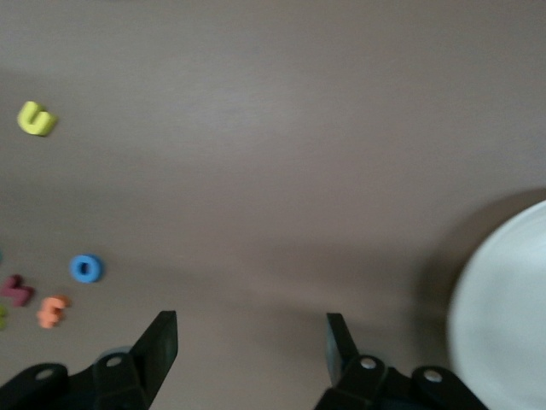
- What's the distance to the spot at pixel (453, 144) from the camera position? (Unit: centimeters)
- about 24.4 centimeters
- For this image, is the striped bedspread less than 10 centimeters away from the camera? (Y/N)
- I can't spot any striped bedspread.
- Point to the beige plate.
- (504, 316)
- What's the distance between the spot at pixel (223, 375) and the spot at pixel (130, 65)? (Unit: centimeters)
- about 27.4 centimeters
